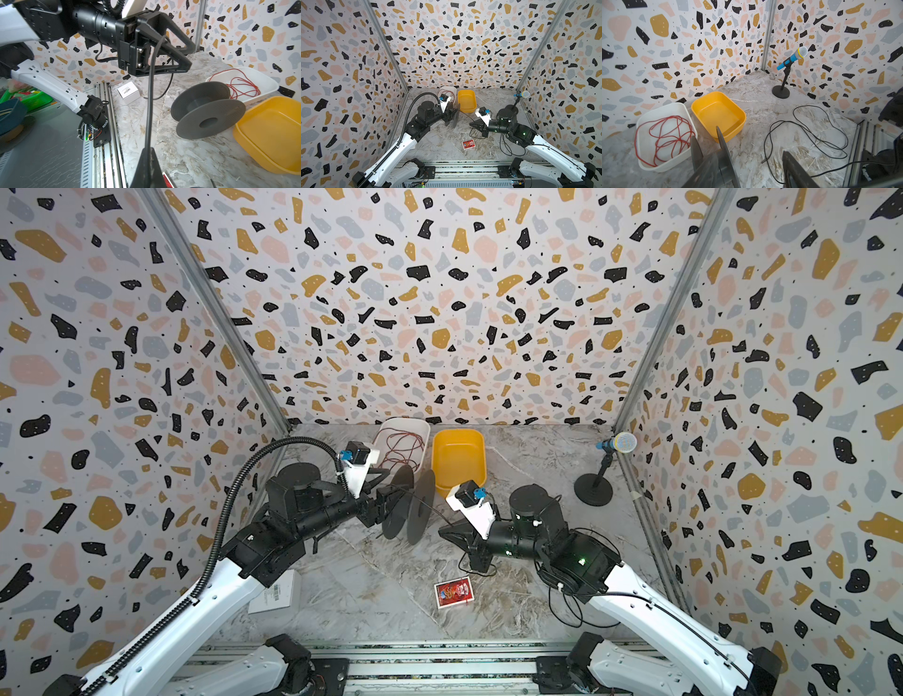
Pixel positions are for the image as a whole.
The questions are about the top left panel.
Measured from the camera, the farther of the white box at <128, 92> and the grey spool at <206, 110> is the white box.
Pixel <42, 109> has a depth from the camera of 25.3 inches.
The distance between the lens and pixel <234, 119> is 12.3 inches.
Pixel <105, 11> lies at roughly 6.5 inches from the camera.
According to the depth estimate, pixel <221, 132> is 15.4 inches from the camera.
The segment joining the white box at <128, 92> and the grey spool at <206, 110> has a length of 14.8 inches.
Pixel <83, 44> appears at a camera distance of 22.4 inches.
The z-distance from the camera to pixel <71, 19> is 6.8 inches.
